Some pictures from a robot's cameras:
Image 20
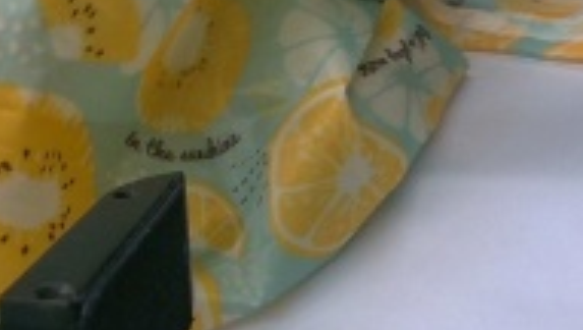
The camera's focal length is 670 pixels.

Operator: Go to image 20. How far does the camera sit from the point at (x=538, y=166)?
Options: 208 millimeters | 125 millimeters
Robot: 208 millimeters
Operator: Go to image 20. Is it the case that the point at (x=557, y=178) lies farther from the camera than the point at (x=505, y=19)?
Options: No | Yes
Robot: No
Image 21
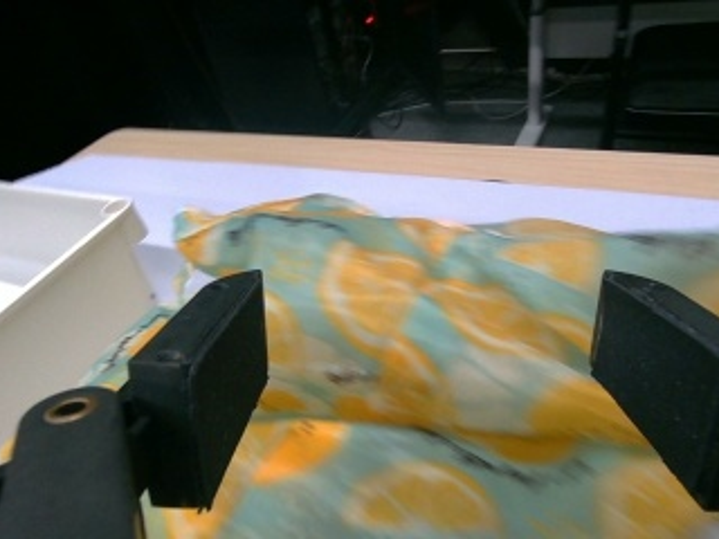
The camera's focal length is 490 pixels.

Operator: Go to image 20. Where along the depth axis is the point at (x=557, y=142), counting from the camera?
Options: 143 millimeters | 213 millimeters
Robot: 213 millimeters
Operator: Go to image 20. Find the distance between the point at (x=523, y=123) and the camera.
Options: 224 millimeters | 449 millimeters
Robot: 224 millimeters
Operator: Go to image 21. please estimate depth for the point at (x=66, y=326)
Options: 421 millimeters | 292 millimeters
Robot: 292 millimeters
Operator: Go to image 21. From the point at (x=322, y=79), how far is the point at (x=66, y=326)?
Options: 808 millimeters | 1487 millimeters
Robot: 1487 millimeters
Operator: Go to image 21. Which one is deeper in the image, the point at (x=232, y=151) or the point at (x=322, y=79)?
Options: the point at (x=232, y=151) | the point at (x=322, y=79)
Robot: the point at (x=322, y=79)
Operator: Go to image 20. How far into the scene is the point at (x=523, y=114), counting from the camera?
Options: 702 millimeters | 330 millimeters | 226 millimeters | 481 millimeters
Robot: 226 millimeters
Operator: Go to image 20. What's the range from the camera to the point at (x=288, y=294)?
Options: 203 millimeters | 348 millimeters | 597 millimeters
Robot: 203 millimeters
